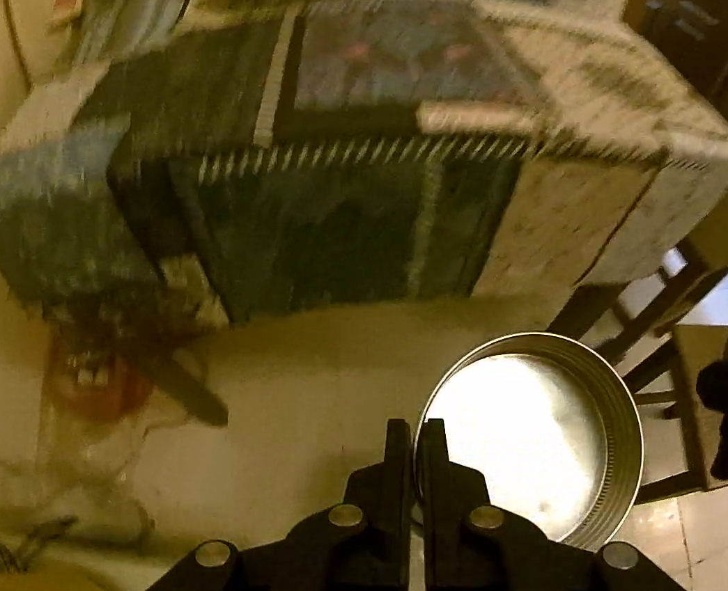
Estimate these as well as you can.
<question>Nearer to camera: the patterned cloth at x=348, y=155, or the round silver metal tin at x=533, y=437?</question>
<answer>The round silver metal tin.</answer>
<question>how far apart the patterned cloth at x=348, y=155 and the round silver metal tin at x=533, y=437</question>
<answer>About 21.7 cm.</answer>
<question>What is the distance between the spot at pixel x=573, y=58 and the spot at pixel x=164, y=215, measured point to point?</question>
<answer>About 40.4 cm.</answer>
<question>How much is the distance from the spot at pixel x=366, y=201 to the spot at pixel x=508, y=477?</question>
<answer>About 23.7 cm.</answer>
